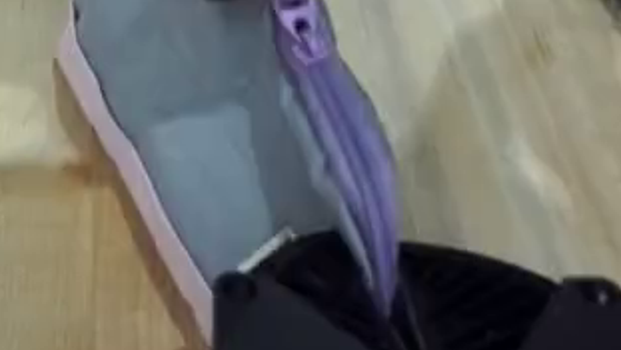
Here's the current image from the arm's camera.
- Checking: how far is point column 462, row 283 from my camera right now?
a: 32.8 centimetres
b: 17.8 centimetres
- b
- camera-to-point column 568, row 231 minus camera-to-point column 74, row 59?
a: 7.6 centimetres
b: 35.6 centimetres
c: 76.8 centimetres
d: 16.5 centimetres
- a
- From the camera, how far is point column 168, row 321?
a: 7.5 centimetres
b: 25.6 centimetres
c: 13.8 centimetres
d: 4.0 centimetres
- b
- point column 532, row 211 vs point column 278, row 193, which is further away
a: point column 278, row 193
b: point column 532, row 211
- b
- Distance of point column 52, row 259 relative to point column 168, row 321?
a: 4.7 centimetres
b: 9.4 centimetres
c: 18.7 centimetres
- a
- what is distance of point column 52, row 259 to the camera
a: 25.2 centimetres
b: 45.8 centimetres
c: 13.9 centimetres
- a
